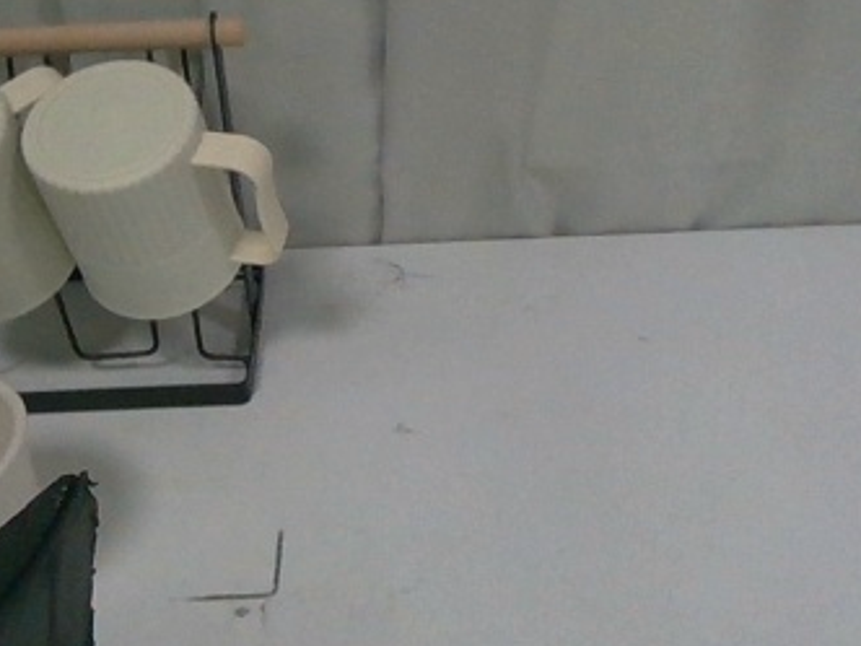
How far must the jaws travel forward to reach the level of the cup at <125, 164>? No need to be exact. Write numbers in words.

Thirty centimetres.

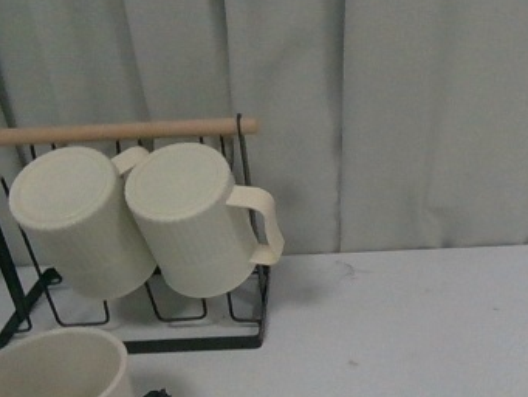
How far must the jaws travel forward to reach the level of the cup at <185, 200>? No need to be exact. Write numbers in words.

Thirty centimetres.

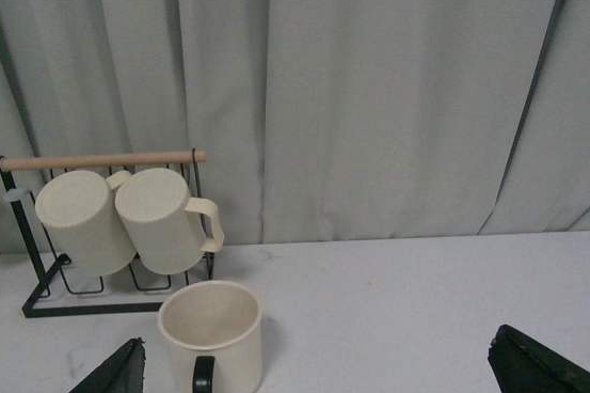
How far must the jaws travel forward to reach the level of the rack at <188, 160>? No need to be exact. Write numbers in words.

Thirty-nine centimetres.

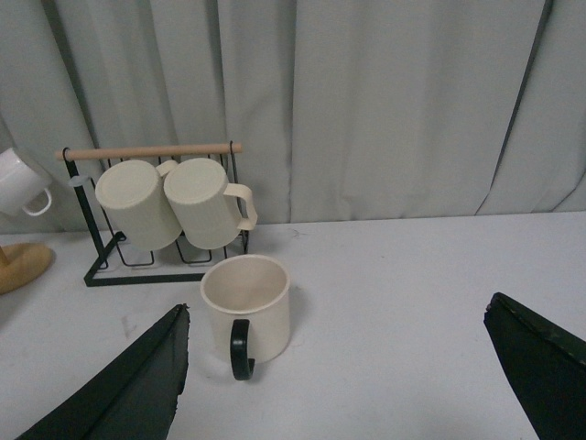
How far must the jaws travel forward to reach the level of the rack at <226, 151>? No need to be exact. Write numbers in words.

Thirty-nine centimetres.

